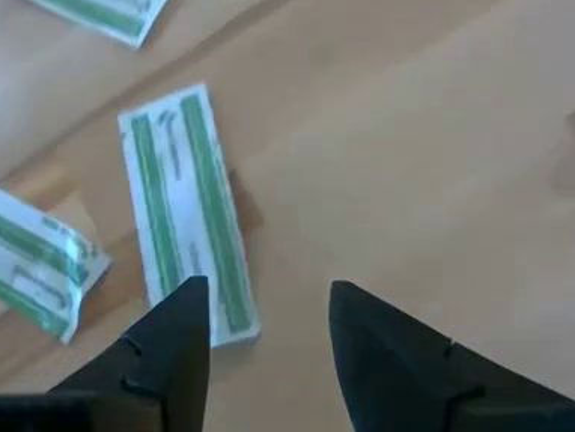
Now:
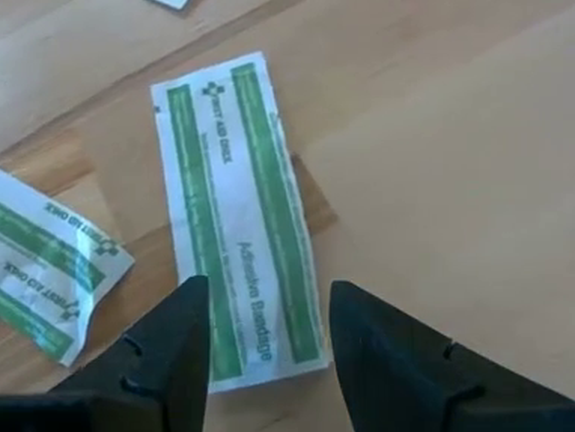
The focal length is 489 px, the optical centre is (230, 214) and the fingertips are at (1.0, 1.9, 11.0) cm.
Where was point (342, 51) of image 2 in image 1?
[269, 79]
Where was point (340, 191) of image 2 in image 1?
[270, 197]
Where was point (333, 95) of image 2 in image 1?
[262, 118]
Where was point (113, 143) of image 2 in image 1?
[91, 165]
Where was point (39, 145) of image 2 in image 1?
[33, 169]
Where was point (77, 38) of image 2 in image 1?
[57, 76]
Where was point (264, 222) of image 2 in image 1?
[206, 227]
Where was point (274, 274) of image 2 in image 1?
[214, 267]
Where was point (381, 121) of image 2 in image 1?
[300, 138]
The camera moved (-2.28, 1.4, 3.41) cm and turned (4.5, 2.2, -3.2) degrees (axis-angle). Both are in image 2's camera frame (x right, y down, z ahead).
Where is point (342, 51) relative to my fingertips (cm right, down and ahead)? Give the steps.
Match in image 1: (269, 79)
Lens distortion: small
Corrected for the turn = (269, 79) rotated by (-4.5, -2.2, 3.2) degrees = (256, 122)
Shift in x = 256 - 342 = -86 px
Pixels from centre = 256 - 230 = 26 px
Depth = (focal length × move right - pixels from centre × move ahead) / shift = (489 × (-2.28) - 26 × 3.41) / (-86) = (-1114.92 - 88.66) / (-86) = -1203.58 / (-86) = 14.0 cm
Right of the camera = (x - centre x) × depth / focal length = (342 - 230) × 14.0 / 489 = 3.2 cm
Down from the camera = (y - centre y) × depth / focal length = (51 - 214) × 14.0 / 489 = -4.7 cm
From the fingertips = (right, down, depth) - fingertips = (3.2, -4.7, 14.0) - (1.0, 1.9, 11.0) = (2.2, -6.6, 3.0) cm
Between the fingers? no
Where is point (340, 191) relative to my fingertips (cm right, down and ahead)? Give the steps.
Match in image 1: (270, 197)
Lens distortion: small
Corrected for the turn = (270, 197) rotated by (-4.5, -2.2, 3.2) degrees = (251, 237)
Shift in x = 251 - 340 = -89 px
Pixels from centre = 251 - 230 = 21 px
Depth = (focal length × move right - pixels from centre × move ahead) / shift = (489 × (-2.28) - 21 × 3.41) / (-89) = (-1114.92 - 71.61) / (-89) = -1186.53 / (-89) = 13.3 cm
Right of the camera = (x - centre x) × depth / focal length = (340 - 230) × 13.3 / 489 = 3.0 cm
Down from the camera = (y - centre y) × depth / focal length = (191 - 214) × 13.3 / 489 = -0.6 cm
From the fingertips = (right, down, depth) - fingertips = (3.0, -0.6, 13.3) - (1.0, 1.9, 11.0) = (2.0, -2.5, 2.3) cm
Between the fingers? no
